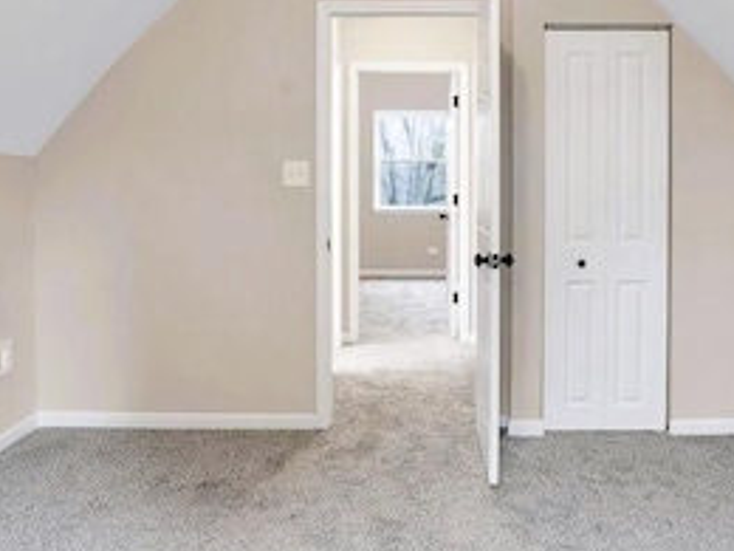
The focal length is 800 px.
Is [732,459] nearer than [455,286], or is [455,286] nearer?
[732,459]

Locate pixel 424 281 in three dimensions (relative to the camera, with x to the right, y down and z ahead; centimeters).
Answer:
(71, 3, 955)

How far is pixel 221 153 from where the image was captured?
3892 millimetres

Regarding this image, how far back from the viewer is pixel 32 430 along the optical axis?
4.01 meters

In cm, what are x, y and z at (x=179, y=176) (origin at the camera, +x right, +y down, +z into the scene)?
(-90, -50, 391)

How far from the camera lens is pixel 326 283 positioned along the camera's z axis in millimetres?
3941

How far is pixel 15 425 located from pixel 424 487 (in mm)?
1961

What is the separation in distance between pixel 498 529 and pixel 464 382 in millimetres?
2005

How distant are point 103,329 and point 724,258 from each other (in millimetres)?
3006

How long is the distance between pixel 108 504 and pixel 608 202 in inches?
98.6

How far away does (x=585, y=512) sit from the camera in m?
2.99

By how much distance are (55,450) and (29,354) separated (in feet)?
1.73

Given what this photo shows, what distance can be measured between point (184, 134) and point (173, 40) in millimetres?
453

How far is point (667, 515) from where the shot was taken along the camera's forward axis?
294 centimetres

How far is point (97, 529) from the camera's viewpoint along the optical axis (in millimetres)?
2923

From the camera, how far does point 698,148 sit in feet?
12.0

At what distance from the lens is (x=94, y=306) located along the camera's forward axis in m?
3.99

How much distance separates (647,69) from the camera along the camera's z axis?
367 cm

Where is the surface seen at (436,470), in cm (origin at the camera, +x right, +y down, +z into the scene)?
(30, 80, 343)

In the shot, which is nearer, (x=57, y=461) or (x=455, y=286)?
(x=57, y=461)

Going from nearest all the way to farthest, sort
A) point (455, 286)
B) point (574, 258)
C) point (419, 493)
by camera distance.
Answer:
1. point (419, 493)
2. point (574, 258)
3. point (455, 286)

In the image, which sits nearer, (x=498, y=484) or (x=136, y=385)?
(x=498, y=484)

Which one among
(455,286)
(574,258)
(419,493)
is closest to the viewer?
(419,493)
